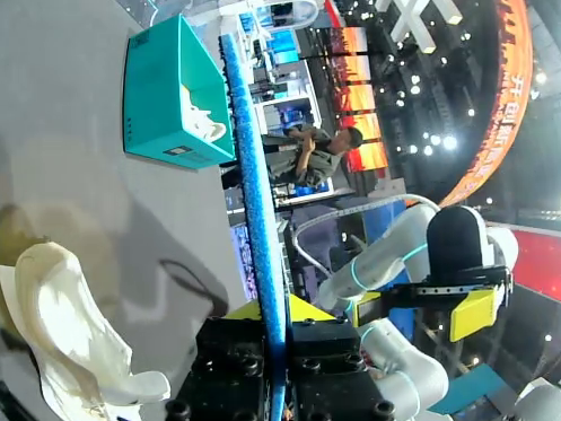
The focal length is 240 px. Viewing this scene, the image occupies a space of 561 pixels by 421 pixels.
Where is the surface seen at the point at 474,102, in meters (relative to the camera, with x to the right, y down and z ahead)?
(3.732, -2.112, 3.117)

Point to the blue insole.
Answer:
(253, 165)

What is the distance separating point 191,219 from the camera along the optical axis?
0.647 metres

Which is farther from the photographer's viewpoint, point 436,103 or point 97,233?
point 436,103

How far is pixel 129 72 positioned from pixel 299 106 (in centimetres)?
598.0

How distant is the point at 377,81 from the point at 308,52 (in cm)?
210.0

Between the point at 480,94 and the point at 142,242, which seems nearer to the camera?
the point at 142,242

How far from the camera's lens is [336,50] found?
18.086 feet

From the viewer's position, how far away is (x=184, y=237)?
1.919 ft

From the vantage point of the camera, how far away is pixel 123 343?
0.177m

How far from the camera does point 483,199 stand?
348.9 cm

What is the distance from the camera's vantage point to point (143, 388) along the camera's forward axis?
6.01 inches

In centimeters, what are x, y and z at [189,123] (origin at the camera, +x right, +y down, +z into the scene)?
(-21.3, -20.0, 50.0)

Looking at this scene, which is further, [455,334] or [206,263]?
[206,263]

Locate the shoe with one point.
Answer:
(61, 323)

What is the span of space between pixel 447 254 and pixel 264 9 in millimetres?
6084

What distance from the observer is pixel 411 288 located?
0.217 meters

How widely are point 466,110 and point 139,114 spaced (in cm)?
528.4

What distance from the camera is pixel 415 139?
4.980 metres
